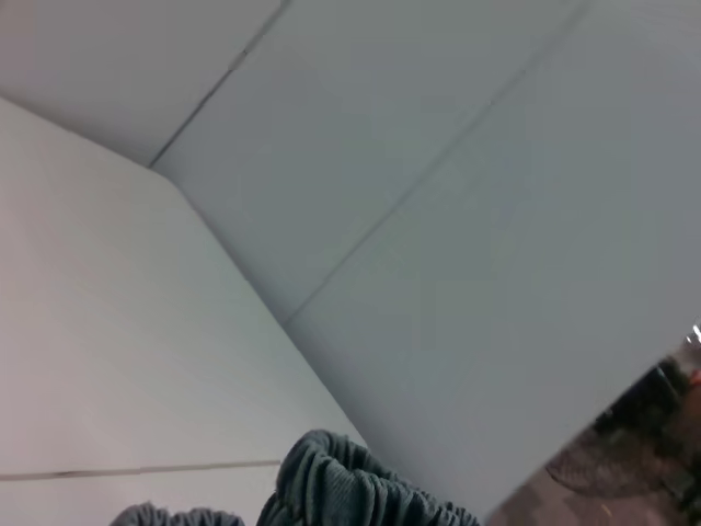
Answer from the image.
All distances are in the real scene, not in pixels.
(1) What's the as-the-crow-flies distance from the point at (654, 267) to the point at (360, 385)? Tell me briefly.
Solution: Around 38.9 cm, point to point.
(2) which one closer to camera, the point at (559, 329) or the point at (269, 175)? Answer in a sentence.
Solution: That's the point at (559, 329).
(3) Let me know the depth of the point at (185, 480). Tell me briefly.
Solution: Estimated at 51.8 cm.
